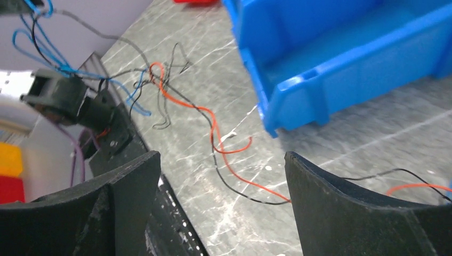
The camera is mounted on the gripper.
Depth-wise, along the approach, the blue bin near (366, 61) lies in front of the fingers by 10.1 cm.
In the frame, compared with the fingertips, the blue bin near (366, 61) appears higher.
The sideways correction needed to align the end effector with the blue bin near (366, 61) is 13.0 cm right.
